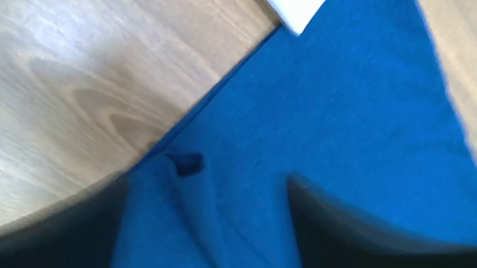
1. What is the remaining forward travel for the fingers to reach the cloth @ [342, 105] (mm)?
90 mm
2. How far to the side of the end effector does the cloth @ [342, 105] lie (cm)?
9.7 cm to the right
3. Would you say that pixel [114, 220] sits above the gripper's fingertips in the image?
no
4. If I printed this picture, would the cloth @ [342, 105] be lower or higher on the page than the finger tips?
higher
